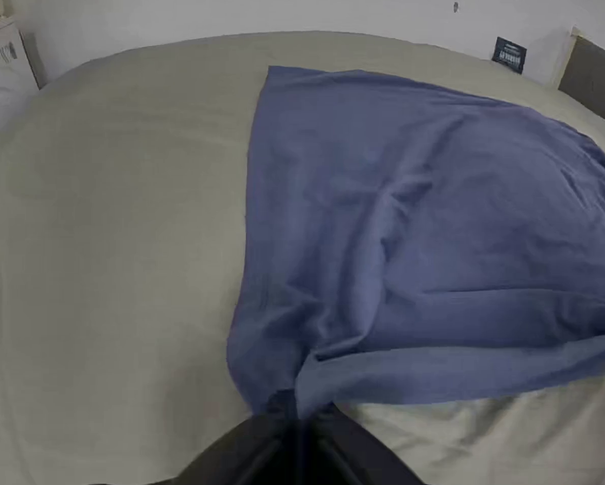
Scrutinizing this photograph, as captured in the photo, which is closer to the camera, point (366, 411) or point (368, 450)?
point (368, 450)

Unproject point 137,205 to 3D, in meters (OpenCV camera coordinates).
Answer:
(-0.139, -0.034, 0.218)

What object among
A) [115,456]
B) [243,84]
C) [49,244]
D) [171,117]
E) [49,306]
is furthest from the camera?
[243,84]

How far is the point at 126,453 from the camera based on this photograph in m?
0.105

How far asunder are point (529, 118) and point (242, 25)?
891mm

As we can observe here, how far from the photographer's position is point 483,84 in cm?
52.4

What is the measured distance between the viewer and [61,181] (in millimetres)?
248

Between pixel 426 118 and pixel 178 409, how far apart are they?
38.7 cm

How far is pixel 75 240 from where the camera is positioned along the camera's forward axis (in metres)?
0.193

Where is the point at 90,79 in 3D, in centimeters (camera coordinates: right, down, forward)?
(-55.1, -44.8, 54.8)

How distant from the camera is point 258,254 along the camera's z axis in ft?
0.619

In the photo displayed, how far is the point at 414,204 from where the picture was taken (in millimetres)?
227

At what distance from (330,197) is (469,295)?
0.414ft

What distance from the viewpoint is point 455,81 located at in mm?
491

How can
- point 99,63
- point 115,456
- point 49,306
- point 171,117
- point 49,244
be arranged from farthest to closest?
point 99,63 → point 171,117 → point 49,244 → point 49,306 → point 115,456

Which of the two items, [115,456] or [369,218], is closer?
[115,456]

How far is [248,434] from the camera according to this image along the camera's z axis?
7.3cm

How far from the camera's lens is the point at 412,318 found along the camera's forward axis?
163 mm

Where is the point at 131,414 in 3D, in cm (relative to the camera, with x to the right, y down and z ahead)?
(-9.4, 9.1, 12.0)

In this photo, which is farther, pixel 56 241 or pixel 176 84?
pixel 176 84

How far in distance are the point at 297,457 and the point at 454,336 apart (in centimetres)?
12.6

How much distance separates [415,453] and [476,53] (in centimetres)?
131.2

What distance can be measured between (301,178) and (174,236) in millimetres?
111
